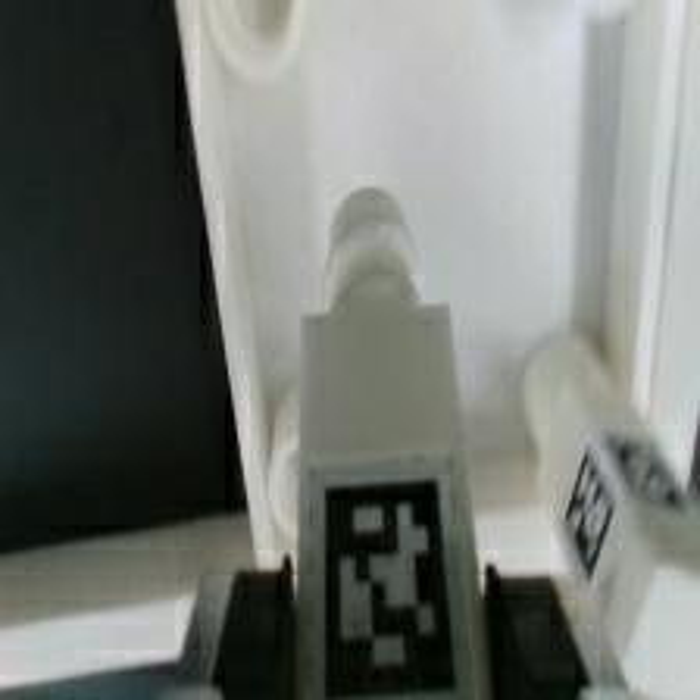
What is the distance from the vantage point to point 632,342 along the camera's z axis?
0.650 ft

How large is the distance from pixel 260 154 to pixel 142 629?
130 mm

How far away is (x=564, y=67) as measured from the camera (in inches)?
7.20

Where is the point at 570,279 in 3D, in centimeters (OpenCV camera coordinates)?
(9.0, -1.5, 20.8)

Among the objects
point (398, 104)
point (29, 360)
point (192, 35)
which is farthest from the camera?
point (29, 360)

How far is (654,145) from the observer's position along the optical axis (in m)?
0.182

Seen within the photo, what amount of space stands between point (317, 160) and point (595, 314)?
0.124m

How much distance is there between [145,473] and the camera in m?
0.231

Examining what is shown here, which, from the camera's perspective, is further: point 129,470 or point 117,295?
point 129,470

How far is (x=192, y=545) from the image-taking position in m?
0.217

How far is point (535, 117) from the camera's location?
188 mm

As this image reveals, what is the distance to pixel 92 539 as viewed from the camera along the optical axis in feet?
0.765

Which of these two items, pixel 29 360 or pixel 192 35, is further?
pixel 29 360

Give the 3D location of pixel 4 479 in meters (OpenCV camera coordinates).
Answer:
(-0.161, 0.035, 0.227)

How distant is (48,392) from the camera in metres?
0.215

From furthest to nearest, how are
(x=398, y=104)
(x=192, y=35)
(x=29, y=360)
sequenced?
(x=29, y=360) → (x=398, y=104) → (x=192, y=35)

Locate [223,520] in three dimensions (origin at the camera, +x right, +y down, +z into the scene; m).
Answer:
(-0.059, 0.045, 0.223)

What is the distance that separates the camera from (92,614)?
21.7 centimetres

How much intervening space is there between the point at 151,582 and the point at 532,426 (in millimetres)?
171

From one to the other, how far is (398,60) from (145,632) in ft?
0.572

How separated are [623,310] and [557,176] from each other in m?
0.043

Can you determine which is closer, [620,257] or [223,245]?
[223,245]
